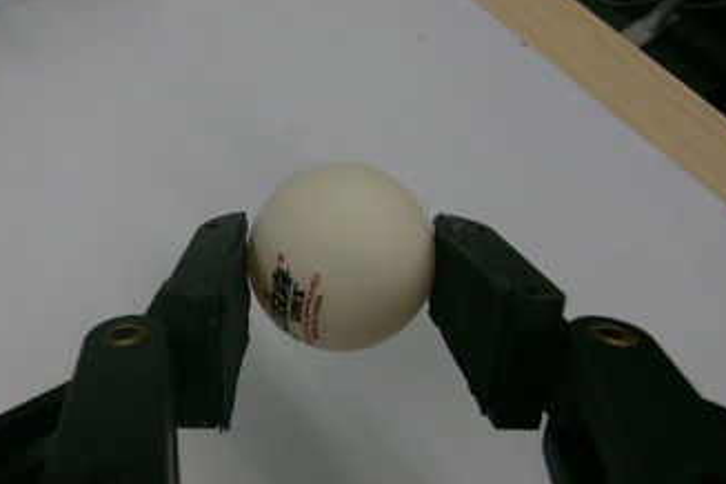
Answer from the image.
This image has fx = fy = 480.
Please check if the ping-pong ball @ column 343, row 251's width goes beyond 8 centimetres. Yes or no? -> No.
